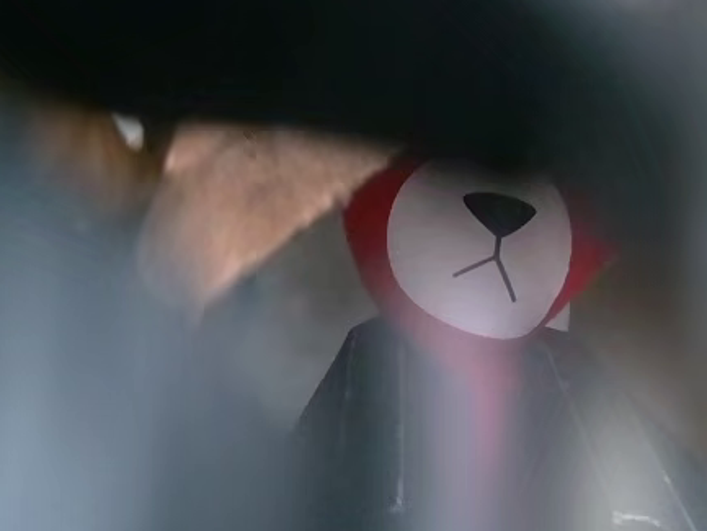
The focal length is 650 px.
<question>From where this photo was taken, how far away is pixel x=350, y=353?</question>
<answer>7.9 cm</answer>
<question>farther from camera: pixel x=647, y=523 than pixel x=510, y=291?</question>
<answer>no</answer>
<question>Tell me the distance from the viewpoint to pixel x=459, y=329.</question>
<answer>8.3 cm</answer>
<question>What is the Euclidean distance between pixel x=459, y=329 and pixel x=510, y=291?</question>
<answer>0.9 cm</answer>
<question>How far is pixel x=647, y=523 away from pixel x=350, y=353?</question>
<answer>3.7 cm</answer>
